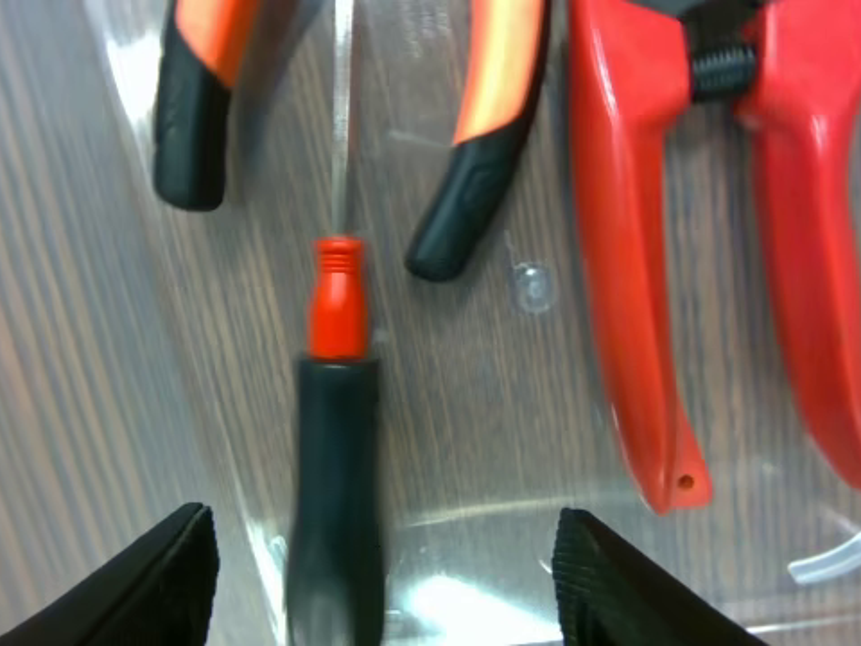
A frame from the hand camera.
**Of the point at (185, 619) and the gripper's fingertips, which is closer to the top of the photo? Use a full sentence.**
The gripper's fingertips are nearer the top of the photo than the point at (185, 619).

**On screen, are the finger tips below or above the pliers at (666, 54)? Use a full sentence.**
In the image, the finger tips are below the pliers at (666, 54).

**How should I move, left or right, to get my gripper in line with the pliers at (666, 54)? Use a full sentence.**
To line up with the pliers at (666, 54), the gripper must shift right.

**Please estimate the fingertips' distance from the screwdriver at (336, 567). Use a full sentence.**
The gap from the gripper tips to the screwdriver at (336, 567) is around 1.2 in.

